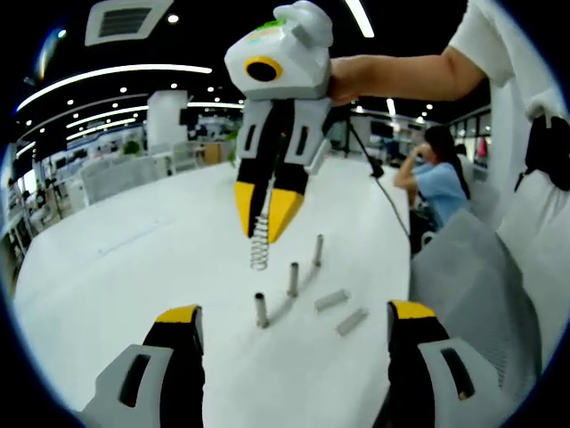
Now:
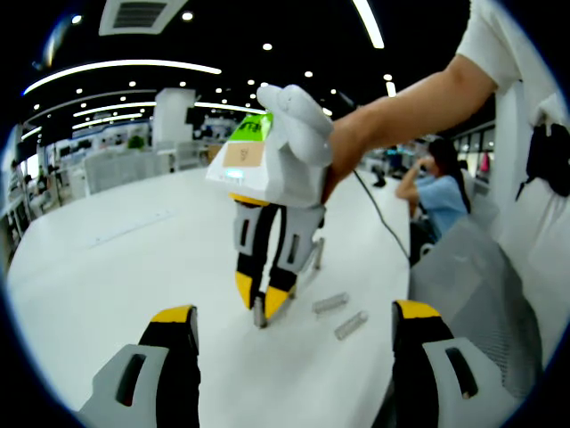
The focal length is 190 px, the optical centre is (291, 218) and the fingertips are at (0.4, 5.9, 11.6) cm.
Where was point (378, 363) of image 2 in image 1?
[379, 360]
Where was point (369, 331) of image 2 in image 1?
[370, 326]
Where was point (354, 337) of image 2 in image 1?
[356, 332]
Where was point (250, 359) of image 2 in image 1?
[254, 359]
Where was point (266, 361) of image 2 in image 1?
[269, 360]
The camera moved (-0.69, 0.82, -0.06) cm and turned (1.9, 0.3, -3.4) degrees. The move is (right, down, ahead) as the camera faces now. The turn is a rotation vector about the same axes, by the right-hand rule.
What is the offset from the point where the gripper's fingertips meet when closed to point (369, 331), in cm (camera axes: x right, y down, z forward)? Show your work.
Same point in image 1: (370, 326)
Lens distortion: too large to triangulate
Depth ≈ 20.5 cm
Right of the camera ≈ 10.4 cm
Down from the camera ≈ 15.1 cm
From the fingertips = (right, down, depth) − fingertips = (10.4, 15.1, 20.5) − (0.4, 5.9, 11.6) = (10.0, 9.2, 8.9) cm
Between the fingers? no
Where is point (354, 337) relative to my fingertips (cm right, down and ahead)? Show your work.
Same point in image 1: (356, 332)
Lens distortion: too large to triangulate
Depth ≈ 19.7 cm
Right of the camera ≈ 8.1 cm
Down from the camera ≈ 15.1 cm
From the fingertips = (right, down, depth) − fingertips = (8.1, 15.1, 19.7) − (0.4, 5.9, 11.6) = (7.7, 9.2, 8.1) cm
Between the fingers? no
